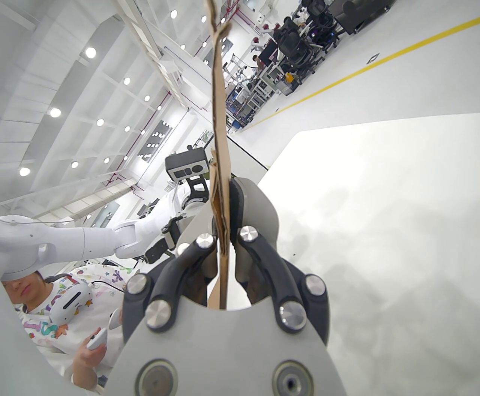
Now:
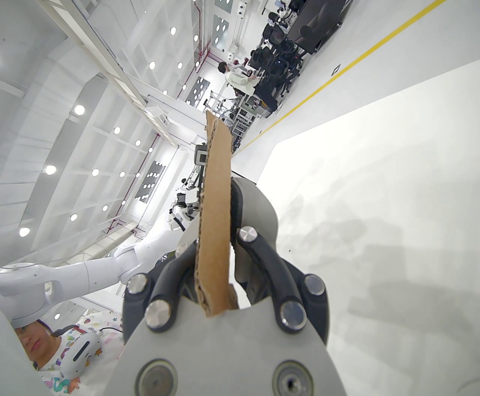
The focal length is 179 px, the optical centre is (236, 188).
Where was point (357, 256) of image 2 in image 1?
[372, 280]
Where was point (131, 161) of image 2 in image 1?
[138, 116]
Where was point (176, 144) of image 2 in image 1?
[186, 106]
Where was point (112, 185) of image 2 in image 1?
[116, 138]
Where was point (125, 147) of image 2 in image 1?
[133, 101]
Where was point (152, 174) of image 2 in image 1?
[157, 134]
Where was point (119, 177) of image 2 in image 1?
[124, 132]
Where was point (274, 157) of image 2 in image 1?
[293, 145]
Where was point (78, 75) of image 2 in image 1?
[94, 14]
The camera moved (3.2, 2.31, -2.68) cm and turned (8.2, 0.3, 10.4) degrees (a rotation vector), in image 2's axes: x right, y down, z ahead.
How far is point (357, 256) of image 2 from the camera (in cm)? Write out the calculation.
Match in image 1: (372, 280)
Lens distortion: too large to triangulate
Depth by eye ≈ 21.4 cm
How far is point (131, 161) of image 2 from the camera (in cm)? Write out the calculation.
Match in image 1: (138, 116)
Lens distortion: small
Corrected for the turn = (138, 116) rotated by (-8.2, -0.3, -10.4) degrees = (132, 162)
Parallax in x = 132 - 131 = 1 px, too small to triangulate
Depth by eye ≈ 634.8 cm
